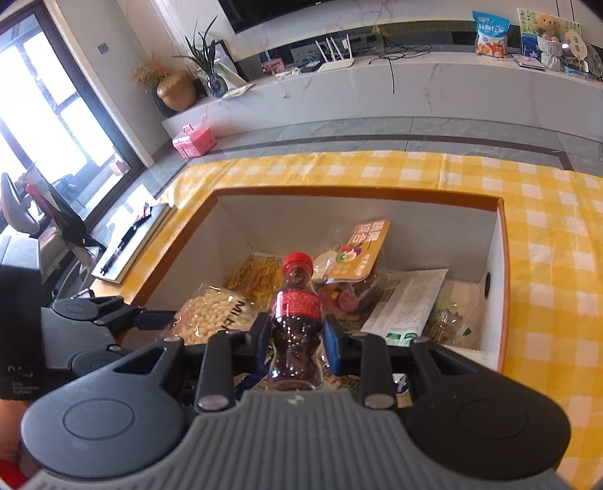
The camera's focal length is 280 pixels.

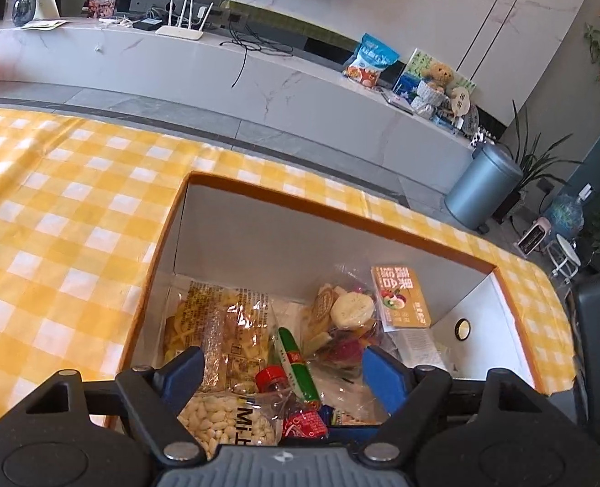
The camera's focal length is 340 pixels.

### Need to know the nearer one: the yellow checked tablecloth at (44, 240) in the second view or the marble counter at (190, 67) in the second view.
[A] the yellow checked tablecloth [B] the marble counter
[A] the yellow checked tablecloth

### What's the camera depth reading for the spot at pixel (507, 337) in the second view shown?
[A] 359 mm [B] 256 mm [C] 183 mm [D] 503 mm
[B] 256 mm

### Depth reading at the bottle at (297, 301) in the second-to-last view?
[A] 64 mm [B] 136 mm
[B] 136 mm

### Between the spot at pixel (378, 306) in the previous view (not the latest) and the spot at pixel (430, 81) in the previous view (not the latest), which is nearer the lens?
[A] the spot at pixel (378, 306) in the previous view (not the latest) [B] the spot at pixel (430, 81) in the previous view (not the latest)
[A] the spot at pixel (378, 306) in the previous view (not the latest)

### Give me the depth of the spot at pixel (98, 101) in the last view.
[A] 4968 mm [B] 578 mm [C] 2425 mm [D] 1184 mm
[D] 1184 mm

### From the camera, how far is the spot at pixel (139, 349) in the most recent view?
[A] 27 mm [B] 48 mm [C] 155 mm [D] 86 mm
[C] 155 mm

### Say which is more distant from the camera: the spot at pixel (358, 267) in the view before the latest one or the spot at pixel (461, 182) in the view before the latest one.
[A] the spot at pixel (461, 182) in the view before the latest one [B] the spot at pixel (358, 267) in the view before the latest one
[A] the spot at pixel (461, 182) in the view before the latest one

